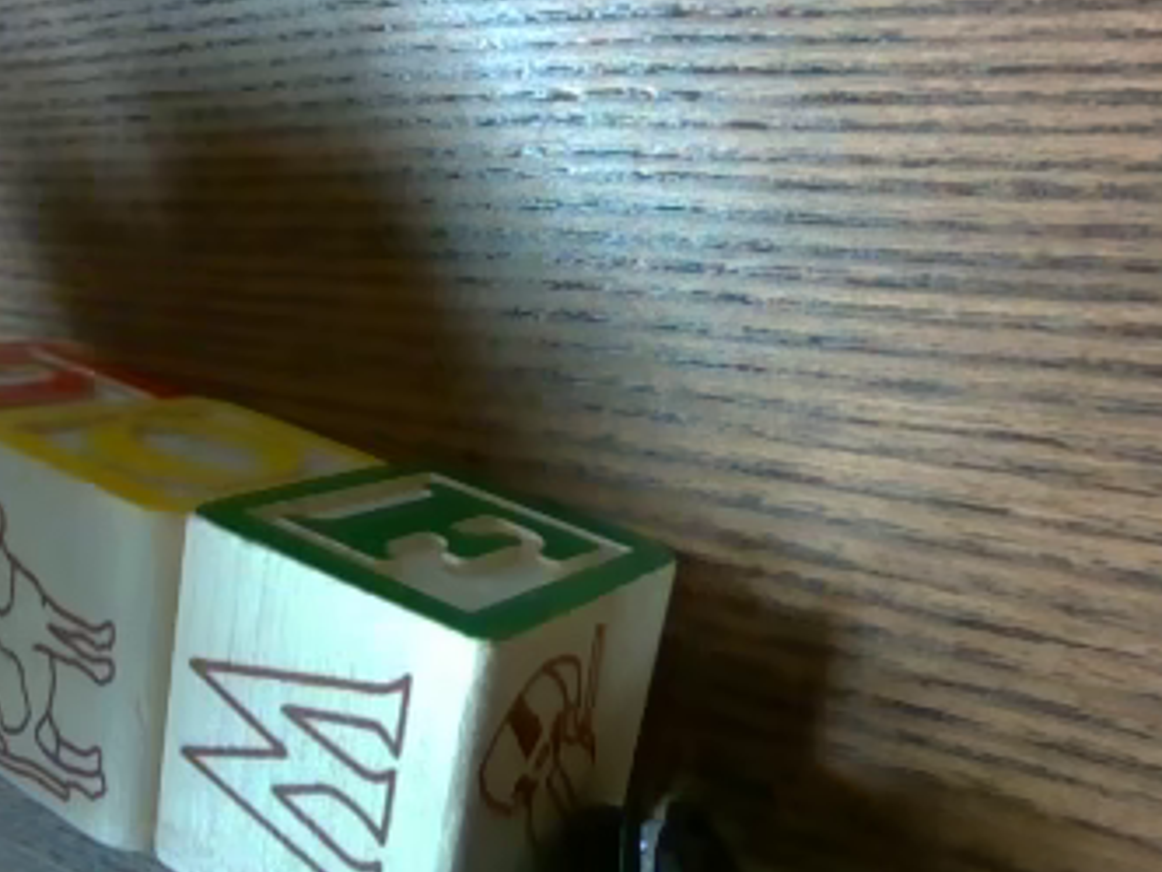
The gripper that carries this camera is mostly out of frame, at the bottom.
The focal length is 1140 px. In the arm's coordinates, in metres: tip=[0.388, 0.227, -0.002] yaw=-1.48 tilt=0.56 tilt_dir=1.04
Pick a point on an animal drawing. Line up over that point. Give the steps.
Animal drawing: at (36, 635)
Going straight down, the gripper lands at: (642, 855)
Gap right in the image: about -0.041 m
Gap up in the image: about 0.019 m
Image right, in the arm's axes = (cos(yaw), sin(yaw)) = (cos(-1.48), sin(-1.48)) = (0.091, -0.996)
Image up, in the arm's axes = (-sin(yaw), cos(yaw)) = (0.996, 0.091)
Move = gap right * image right + gap up * image up = -0.041 * (0.091, -0.996) + 0.019 * (0.996, 0.091) = (0.015, 0.043) m
New position = tip + move = (0.388, 0.227) + (0.015, 0.043) = (0.403, 0.270) m
Length of the move = sqrt(0.015^2 + 0.043^2) = 0.046 m
Already lined up (within 0.02 m)? 0.046 >= 0.02, so no
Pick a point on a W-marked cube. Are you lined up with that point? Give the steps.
W-marked cube: at (418, 639)
Going straight down, the gripper lands at: (642, 855)
Gap right in the image: about -0.004 m
Gap up in the image: about 0.023 m
Image right, in the arm's axes = (cos(yaw), sin(yaw)) = (cos(-1.48), sin(-1.48)) = (0.091, -0.996)
Image up, in the arm's axes = (-sin(yaw), cos(yaw)) = (0.996, 0.091)
Move = gap right * image right + gap up * image up = -0.004 * (0.091, -0.996) + 0.023 * (0.996, 0.091) = (0.023, 0.006) m
New position = tip + move = (0.388, 0.227) + (0.023, 0.006) = (0.411, 0.233) m
Length of the move = sqrt(0.023^2 + 0.006^2) = 0.024 m
Lined up (within 0.02 m)? 0.024 >= 0.02, so no
